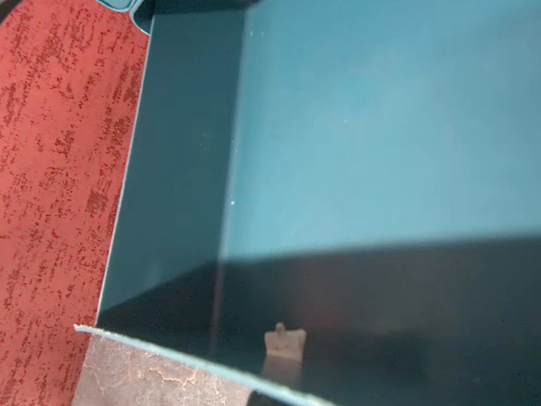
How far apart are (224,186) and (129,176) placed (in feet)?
0.156

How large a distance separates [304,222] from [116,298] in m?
0.088

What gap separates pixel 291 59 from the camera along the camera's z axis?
177 millimetres

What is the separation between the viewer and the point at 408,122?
11.9 cm

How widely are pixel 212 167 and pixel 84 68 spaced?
591 millimetres

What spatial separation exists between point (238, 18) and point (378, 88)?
0.360 feet

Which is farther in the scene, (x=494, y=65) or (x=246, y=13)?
(x=246, y=13)

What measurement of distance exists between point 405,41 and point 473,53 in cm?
2.5

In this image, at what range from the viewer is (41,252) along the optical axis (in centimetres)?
58.7

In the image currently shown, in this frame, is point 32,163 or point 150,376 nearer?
point 150,376

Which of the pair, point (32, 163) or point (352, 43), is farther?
point (32, 163)

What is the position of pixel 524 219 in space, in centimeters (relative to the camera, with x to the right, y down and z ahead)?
(6.4, 0.4, 9.2)

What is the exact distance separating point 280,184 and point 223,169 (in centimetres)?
4.1

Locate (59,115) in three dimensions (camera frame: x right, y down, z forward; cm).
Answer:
(-35.6, -13.8, 62.3)

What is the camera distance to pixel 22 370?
55.7 centimetres

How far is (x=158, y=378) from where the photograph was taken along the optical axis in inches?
14.32

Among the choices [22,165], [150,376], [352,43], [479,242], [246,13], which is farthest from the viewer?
[22,165]

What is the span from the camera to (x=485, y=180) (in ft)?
0.326

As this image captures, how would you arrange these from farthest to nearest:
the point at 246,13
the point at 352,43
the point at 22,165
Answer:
the point at 22,165
the point at 246,13
the point at 352,43

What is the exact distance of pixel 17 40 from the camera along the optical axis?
594 millimetres

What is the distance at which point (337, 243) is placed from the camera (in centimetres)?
13.4

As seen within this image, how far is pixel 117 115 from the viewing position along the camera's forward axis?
684mm

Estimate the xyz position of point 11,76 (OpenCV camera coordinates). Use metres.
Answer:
(-0.410, -0.186, 0.583)
